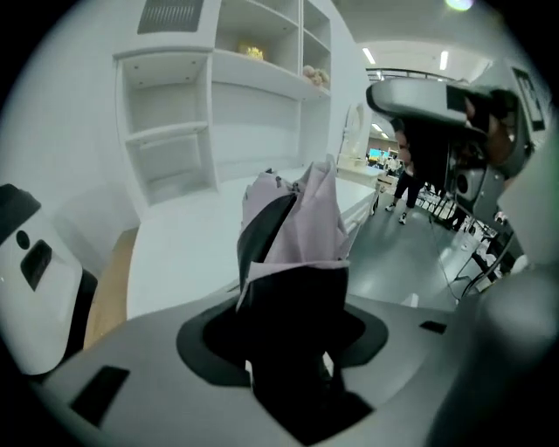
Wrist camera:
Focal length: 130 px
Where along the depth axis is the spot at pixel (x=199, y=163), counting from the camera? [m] It's 0.540 m away.
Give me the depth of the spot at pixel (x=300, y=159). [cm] Approximately 93.3 cm.
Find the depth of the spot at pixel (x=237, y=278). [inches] Roughly 7.1 in.
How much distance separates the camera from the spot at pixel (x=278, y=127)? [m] Looks like 0.724 m.
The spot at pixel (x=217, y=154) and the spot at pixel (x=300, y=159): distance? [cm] Straight line: 60.3 cm.
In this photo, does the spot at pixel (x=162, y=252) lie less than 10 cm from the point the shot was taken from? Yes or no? No
